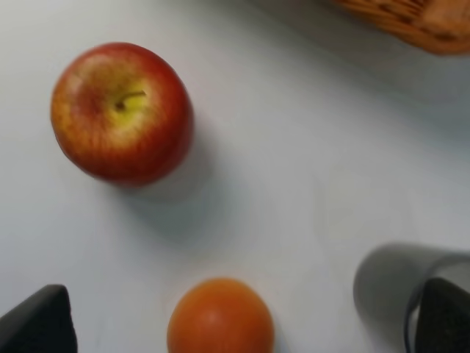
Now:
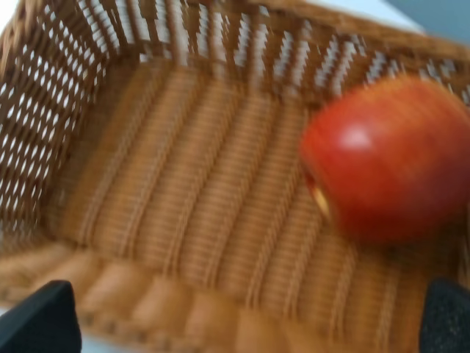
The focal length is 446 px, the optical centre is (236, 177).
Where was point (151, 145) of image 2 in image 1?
out of view
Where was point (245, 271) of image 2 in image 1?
out of view
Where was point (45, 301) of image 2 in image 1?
on the gripper
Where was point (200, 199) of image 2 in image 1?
out of view
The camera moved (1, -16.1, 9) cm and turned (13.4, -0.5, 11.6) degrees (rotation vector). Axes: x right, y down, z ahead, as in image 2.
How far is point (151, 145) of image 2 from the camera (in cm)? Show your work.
In image 1: out of view, so can't triangulate
Estimated depth ~ 29.1 cm
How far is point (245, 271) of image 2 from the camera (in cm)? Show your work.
In image 1: out of view, so can't triangulate
Estimated depth ~ 26.6 cm
